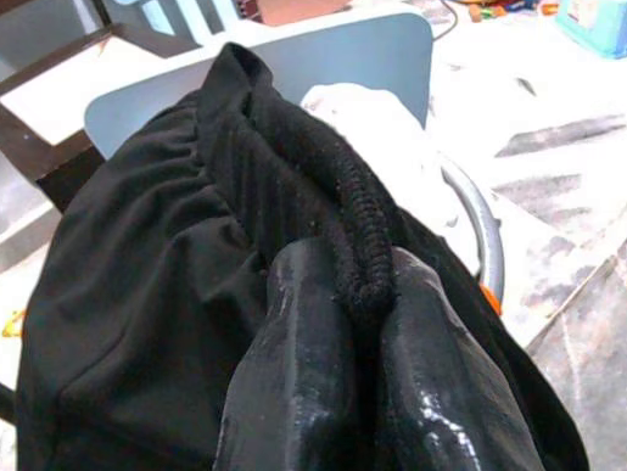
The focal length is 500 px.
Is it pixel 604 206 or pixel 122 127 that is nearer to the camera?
pixel 122 127

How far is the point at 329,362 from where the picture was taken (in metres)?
0.061

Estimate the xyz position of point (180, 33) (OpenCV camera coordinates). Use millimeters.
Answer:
(-325, -496, 1223)

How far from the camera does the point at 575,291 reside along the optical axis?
3.064 feet

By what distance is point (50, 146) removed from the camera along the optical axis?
2.619 feet

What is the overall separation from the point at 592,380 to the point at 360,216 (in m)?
0.908

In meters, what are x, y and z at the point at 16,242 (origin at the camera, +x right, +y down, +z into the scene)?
(-0.712, 0.018, 1.198)

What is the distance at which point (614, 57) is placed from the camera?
4.479 ft

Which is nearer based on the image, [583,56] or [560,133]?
[560,133]

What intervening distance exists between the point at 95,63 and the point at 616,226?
1.084 metres

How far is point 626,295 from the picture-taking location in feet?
2.989

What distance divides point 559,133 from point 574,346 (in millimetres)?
583

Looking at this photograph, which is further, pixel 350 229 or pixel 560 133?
pixel 560 133

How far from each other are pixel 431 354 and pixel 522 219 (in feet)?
3.586

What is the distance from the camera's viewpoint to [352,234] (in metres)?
0.080

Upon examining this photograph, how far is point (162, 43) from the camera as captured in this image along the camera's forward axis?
3.177 feet

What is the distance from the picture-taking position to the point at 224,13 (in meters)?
1.272
